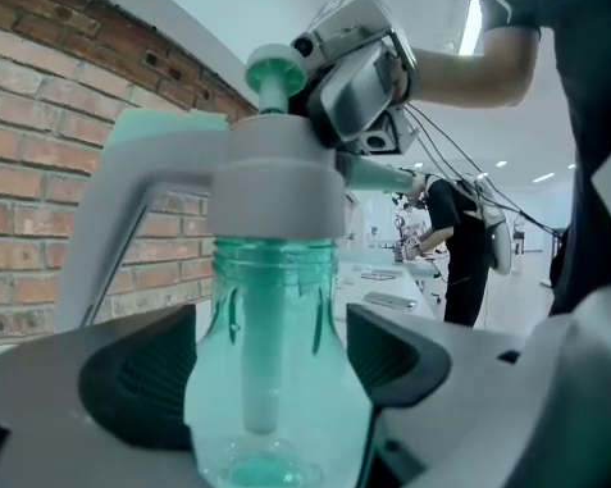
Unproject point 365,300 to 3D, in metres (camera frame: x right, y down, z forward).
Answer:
(0.188, 0.177, 0.600)

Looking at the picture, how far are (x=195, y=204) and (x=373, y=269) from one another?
897 millimetres

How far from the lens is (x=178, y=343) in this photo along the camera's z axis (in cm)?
6.6

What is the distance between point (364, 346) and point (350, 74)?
0.121m

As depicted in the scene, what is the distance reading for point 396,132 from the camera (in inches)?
5.78

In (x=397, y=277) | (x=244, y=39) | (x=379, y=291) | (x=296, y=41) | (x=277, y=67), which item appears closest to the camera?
(x=277, y=67)

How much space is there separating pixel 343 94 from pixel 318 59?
101 millimetres

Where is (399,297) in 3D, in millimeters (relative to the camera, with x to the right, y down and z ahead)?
(298, 175, 599)

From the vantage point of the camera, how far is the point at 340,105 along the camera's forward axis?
0.068 m

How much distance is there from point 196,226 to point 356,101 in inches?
19.96

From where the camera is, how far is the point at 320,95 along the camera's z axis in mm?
65

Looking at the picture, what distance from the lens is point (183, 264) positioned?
1.440 feet

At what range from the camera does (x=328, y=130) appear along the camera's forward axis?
0.234 ft

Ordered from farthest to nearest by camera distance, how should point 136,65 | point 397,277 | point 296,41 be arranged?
point 397,277 > point 136,65 > point 296,41

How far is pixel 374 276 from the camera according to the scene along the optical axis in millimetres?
890

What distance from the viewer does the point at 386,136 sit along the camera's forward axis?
0.147 metres

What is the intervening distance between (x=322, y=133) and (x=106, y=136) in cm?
43.8

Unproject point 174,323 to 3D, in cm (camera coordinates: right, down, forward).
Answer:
(-5.0, 3.3, 6.4)

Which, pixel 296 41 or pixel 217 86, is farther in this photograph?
pixel 217 86

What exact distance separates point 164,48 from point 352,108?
0.595 metres

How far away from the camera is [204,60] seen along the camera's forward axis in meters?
0.331

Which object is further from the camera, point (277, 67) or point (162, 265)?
point (162, 265)

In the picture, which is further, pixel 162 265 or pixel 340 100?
pixel 162 265
